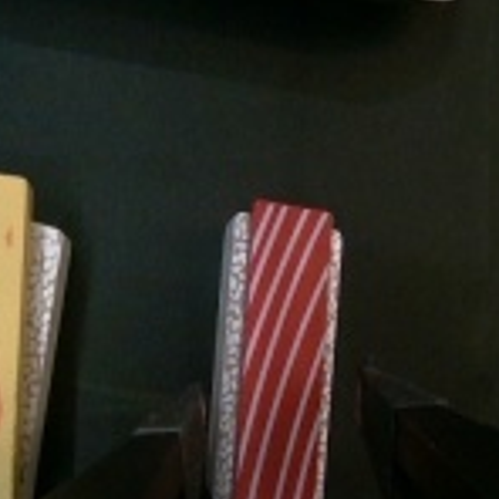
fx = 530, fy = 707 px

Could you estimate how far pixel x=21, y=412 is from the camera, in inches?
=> 5.8 inches
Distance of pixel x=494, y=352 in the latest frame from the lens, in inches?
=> 8.8 inches
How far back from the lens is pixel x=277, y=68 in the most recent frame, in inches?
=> 8.3 inches
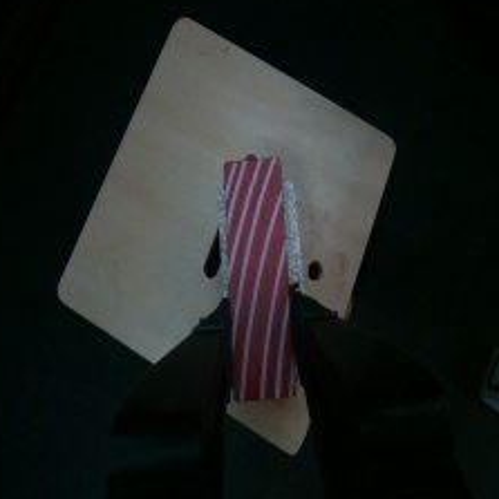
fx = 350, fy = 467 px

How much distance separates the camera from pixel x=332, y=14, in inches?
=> 13.6 inches
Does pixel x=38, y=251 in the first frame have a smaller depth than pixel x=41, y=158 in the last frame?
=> yes
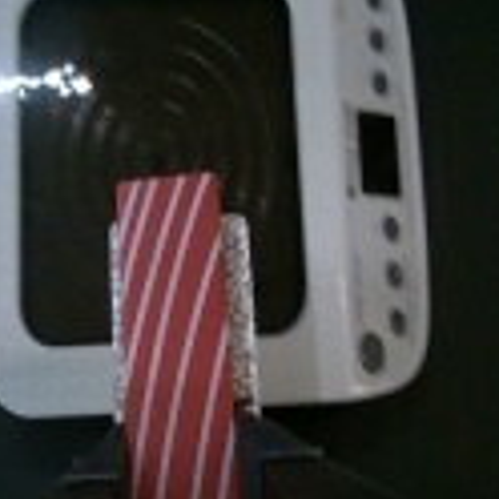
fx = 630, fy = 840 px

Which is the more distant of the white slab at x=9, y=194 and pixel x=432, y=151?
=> pixel x=432, y=151
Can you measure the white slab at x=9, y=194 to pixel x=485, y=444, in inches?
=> 9.3 inches
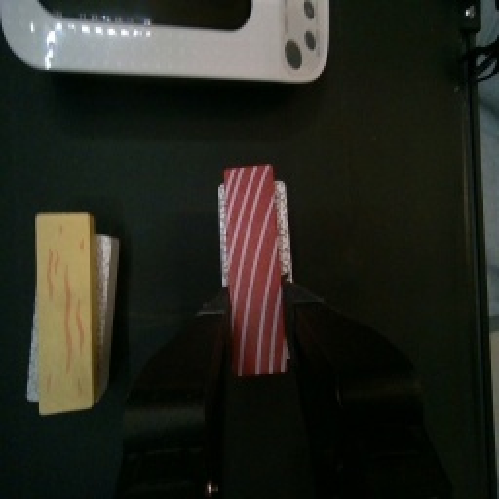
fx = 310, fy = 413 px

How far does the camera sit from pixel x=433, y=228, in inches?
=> 9.9 inches
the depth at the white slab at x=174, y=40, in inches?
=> 7.2 inches
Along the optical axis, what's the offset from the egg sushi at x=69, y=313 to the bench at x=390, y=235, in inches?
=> 3.4 inches
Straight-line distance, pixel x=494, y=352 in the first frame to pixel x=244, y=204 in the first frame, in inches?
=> 4.7 inches
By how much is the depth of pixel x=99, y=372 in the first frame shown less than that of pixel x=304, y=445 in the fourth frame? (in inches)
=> 1.5 inches
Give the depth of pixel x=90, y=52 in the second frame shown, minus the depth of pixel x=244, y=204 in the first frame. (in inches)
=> 5.5 inches
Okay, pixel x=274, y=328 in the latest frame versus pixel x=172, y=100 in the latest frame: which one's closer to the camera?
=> pixel x=274, y=328 in the latest frame
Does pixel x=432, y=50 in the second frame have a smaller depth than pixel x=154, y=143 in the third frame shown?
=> no
